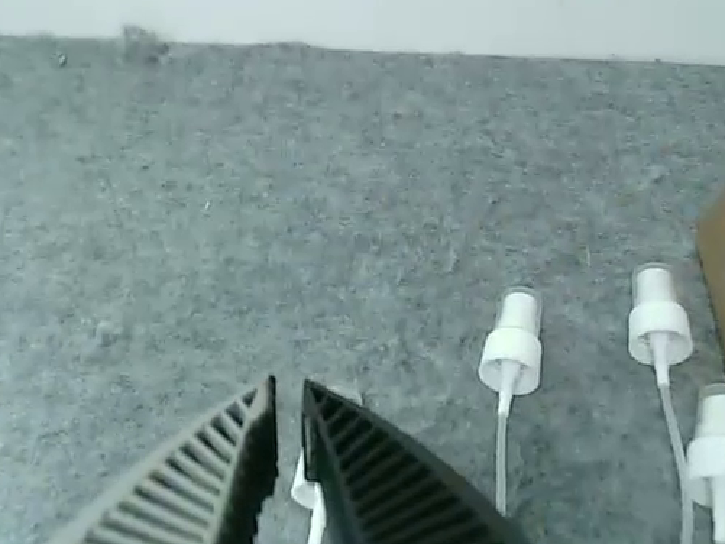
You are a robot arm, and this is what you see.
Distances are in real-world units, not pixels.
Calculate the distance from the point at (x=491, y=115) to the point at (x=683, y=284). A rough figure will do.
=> Around 177mm.
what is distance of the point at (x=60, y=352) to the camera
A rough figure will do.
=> About 319mm from the camera.
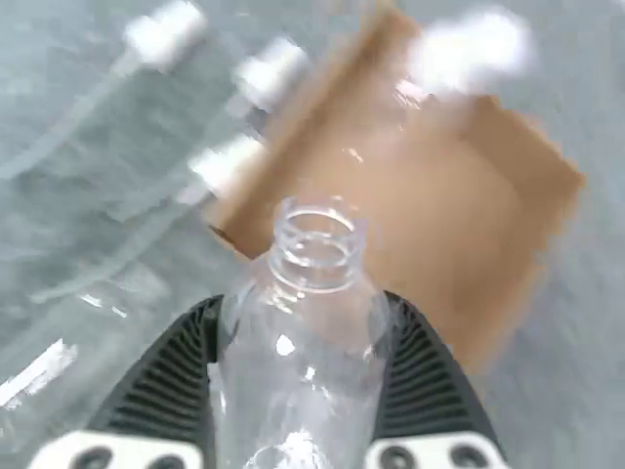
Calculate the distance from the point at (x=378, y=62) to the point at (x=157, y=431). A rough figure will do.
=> Around 349mm.
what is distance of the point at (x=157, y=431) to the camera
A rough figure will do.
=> About 82mm from the camera.
